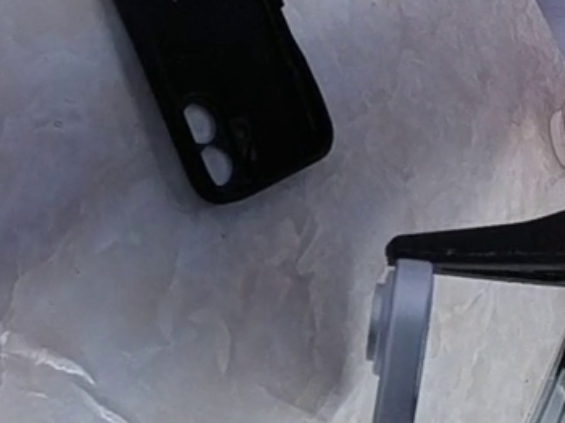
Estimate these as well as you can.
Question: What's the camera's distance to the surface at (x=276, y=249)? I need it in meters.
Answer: 0.236 m.

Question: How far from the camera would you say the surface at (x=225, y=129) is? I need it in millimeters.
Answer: 224 mm.

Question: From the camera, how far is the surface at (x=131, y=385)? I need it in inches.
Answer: 7.4 in.

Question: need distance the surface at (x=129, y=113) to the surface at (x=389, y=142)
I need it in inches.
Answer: 5.7 in.

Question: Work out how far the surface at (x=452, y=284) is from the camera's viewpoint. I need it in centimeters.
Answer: 31.0 cm.

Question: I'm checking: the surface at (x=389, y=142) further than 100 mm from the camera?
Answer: Yes.

